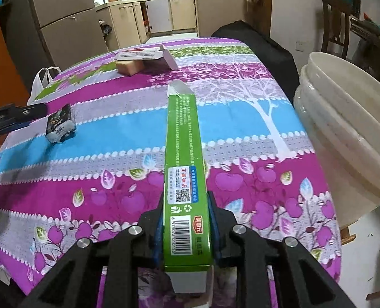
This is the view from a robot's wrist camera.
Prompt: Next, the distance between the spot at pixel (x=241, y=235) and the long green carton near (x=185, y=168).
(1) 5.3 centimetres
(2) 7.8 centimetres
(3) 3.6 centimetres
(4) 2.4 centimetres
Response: 1

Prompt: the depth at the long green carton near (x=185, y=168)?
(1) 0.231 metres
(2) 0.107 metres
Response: 2

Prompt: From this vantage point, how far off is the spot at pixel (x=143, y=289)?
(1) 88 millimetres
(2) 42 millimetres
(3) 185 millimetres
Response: 1

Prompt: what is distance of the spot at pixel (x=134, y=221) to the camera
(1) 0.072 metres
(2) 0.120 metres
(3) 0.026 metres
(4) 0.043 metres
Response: 2

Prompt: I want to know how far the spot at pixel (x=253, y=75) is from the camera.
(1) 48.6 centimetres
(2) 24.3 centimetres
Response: 2

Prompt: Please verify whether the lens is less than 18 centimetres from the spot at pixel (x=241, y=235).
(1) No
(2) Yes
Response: 2

